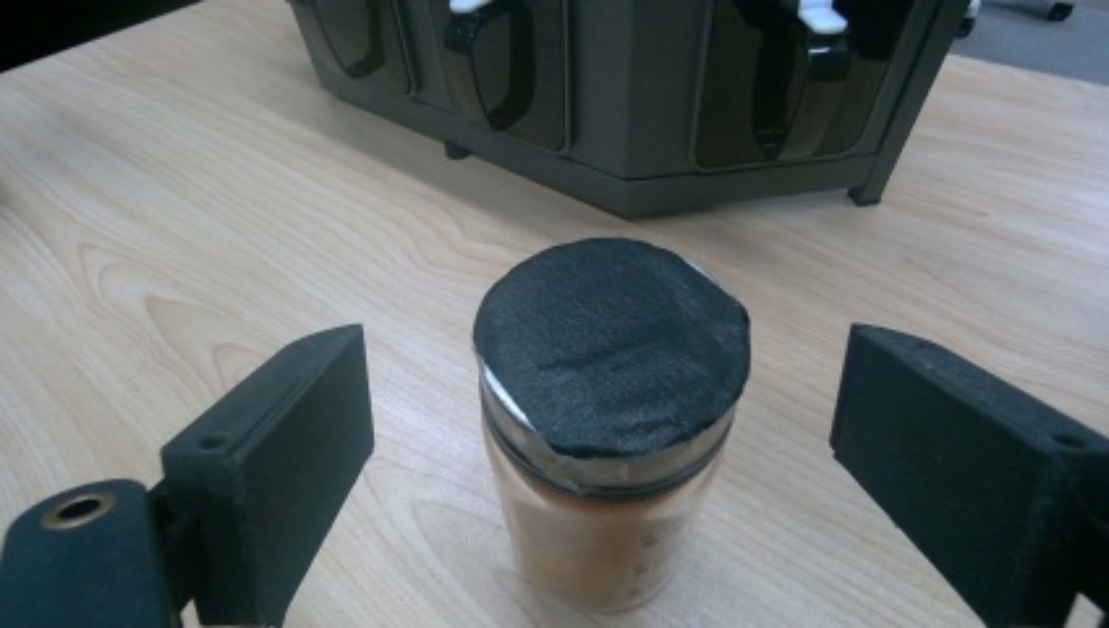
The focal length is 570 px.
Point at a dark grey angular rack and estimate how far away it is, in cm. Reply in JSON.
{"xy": [629, 119], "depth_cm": 25.9}
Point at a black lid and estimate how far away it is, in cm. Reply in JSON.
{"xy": [608, 341], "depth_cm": 11.7}
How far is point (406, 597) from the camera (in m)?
0.188
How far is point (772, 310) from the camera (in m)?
0.265
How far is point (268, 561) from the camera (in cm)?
6.7
